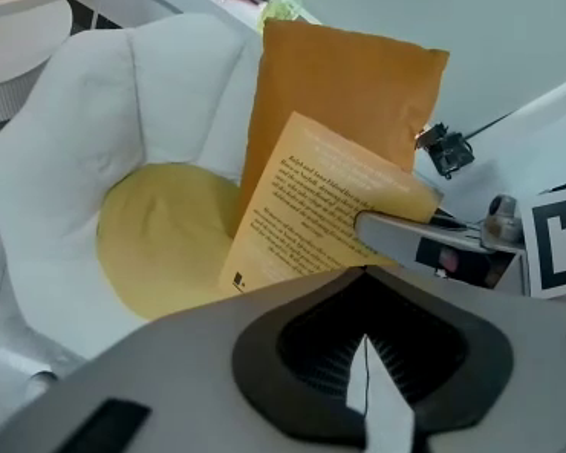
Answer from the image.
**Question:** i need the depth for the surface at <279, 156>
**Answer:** The distance between the lens and the surface at <279, 156> is 224 mm.

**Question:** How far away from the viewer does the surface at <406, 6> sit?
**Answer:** Relative to the camera, the surface at <406, 6> sits at a depth of 540 mm.

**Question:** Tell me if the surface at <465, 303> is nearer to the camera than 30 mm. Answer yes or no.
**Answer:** No.

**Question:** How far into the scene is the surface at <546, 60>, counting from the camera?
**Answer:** The depth of the surface at <546, 60> is 482 mm.

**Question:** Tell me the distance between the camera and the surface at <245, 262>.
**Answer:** Along the camera's viewing axis, the surface at <245, 262> is 275 mm out.

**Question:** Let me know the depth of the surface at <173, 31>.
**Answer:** The scene depth at the surface at <173, 31> is 383 mm.

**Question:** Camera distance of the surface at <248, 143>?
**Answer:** The depth of the surface at <248, 143> is 466 mm.

